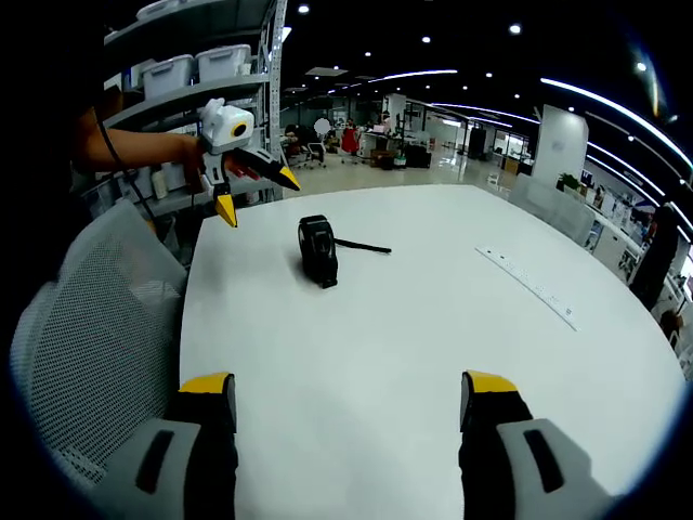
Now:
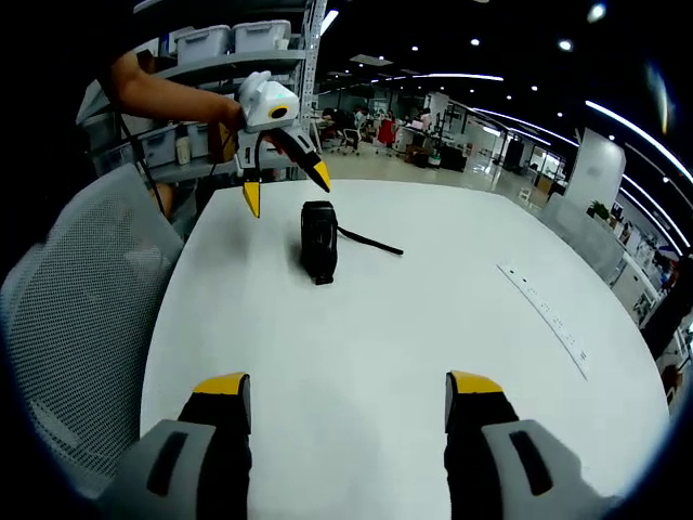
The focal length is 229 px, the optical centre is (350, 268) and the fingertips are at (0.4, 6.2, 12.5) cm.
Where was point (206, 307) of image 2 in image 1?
[226, 323]
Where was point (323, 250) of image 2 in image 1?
[325, 258]
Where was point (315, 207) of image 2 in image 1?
[311, 221]
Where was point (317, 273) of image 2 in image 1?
[322, 278]
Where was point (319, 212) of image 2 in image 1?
[316, 225]
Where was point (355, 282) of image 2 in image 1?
[355, 282]
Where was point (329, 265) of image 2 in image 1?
[332, 270]
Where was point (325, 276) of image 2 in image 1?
[331, 279]
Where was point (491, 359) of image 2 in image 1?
[486, 341]
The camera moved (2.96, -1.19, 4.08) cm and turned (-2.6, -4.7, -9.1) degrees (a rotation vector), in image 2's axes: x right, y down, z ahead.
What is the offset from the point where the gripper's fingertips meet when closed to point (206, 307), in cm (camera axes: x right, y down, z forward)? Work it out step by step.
In image 1: (226, 323)
Lens distortion: too large to triangulate
Depth ≈ 24.9 cm
Right of the camera ≈ -18.5 cm
Down from the camera ≈ 4.9 cm
From the fingertips = (right, down, depth) − fingertips = (-18.5, 4.9, 24.9) − (0.4, 6.2, 12.5) = (-18.9, -1.3, 12.4) cm
Is that point where the fingertips would close? no
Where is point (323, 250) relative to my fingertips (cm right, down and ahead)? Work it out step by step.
In image 1: (325, 258)
Lens distortion: small
With the camera's turn undone = (325, 258) rotated by (2.6, 4.7, 9.1) degrees = (346, 245)
Disparity in x = 346 − 323 = 23 px
Pixels from centre = 346 − 350 = -4 px
Depth = (focal length × move right − pixels from centre × move ahead) / disparity = (229 × 2.96 − (-4) × 4.08) / 23 = (677.84 − (-16.32)) / 23 = 694.16 / 23 = 30.2 cm
Right of the camera = (x − centre x) × depth / focal length = (323 − 350) × 30.2 / 229 = -3.6 cm
Down from the camera = (y − centre y) × depth / focal length = (250 − 268) × 30.2 / 229 = -2.4 cm
From the fingertips = (right, down, depth) − fingertips = (-3.6, -2.4, 30.2) − (0.4, 6.2, 12.5) = (-4.0, -8.6, 17.7) cm
Is that point where the fingertips would close? no
